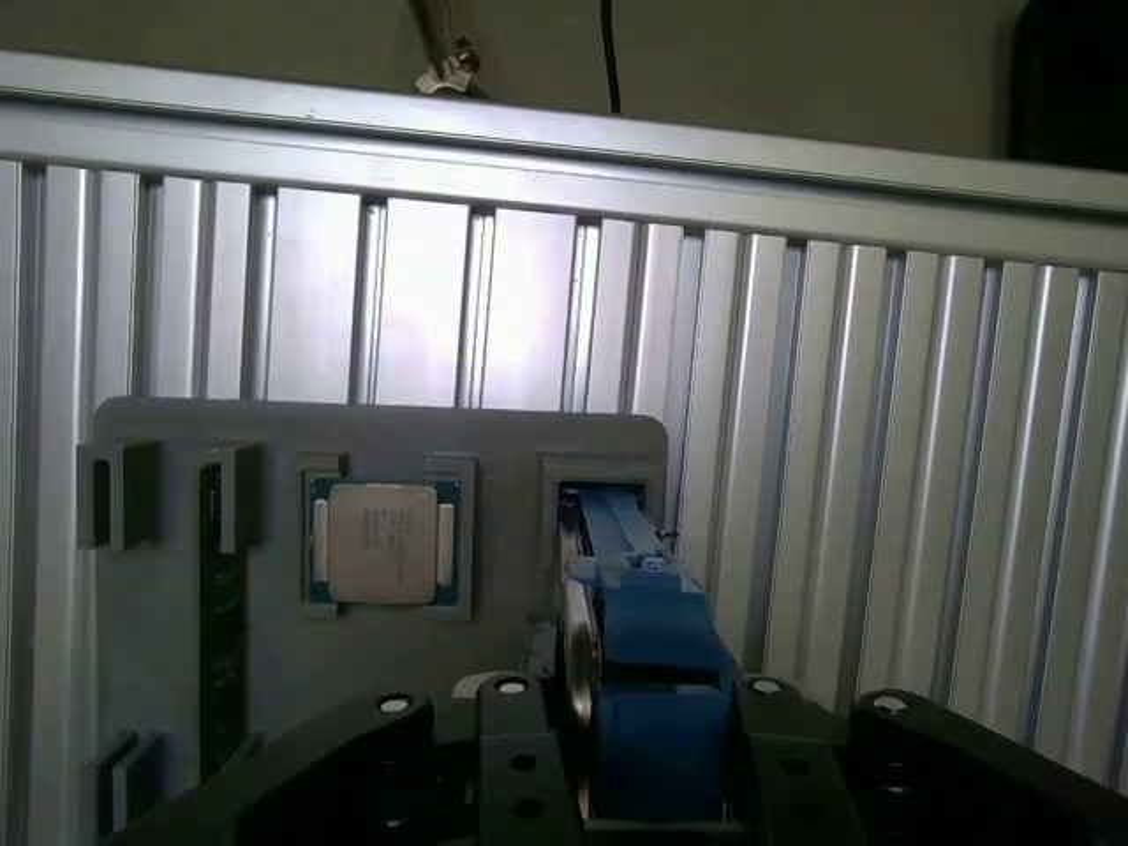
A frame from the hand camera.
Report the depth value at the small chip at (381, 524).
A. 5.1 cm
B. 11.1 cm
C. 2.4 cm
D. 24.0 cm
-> D.
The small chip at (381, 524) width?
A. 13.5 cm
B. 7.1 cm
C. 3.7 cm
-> C.
